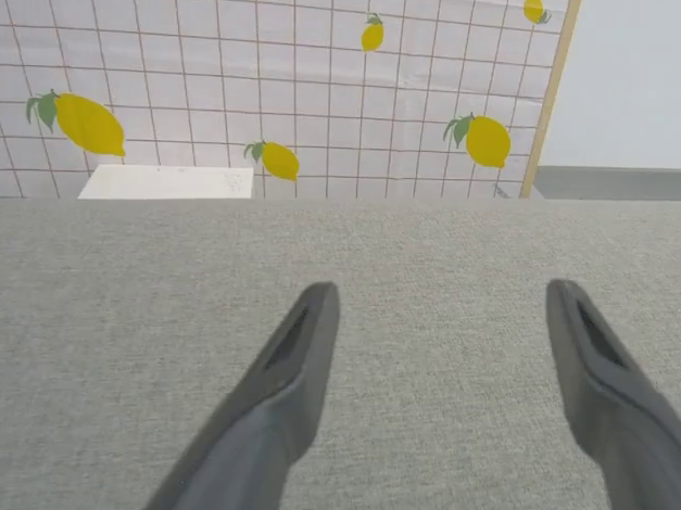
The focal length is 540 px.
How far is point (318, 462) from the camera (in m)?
0.181
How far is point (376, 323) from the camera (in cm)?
24.1
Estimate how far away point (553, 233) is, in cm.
33.3
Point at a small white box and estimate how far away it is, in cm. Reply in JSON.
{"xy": [165, 182], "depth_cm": 72.9}
